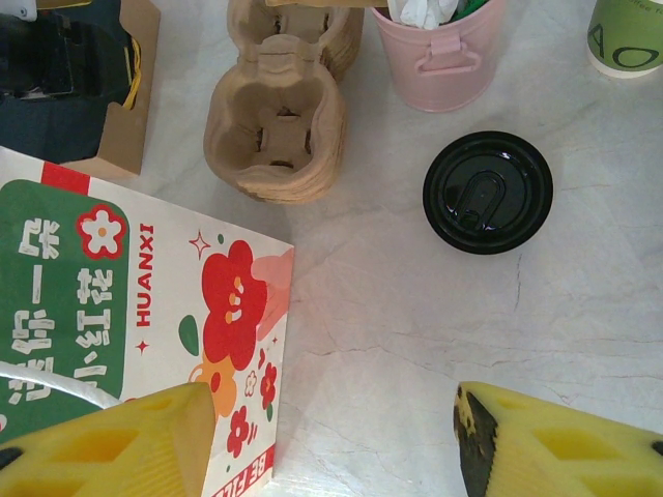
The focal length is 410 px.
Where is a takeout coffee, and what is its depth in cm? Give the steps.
Pixel: (487, 191)
Opposite edges: (423, 192), (552, 192)
Apparent span = 552 - 423 = 129 px
Real span ≈ 9.0 cm
Distance = focal length × real span / apparent span = 410 × 9.0 / 129 = 28.6 cm
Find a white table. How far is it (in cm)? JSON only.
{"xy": [414, 343], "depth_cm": 33.9}
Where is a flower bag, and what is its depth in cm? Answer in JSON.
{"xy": [125, 300], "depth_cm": 18.7}
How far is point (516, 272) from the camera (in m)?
0.324
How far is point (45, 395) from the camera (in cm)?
15.0
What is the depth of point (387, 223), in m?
0.361
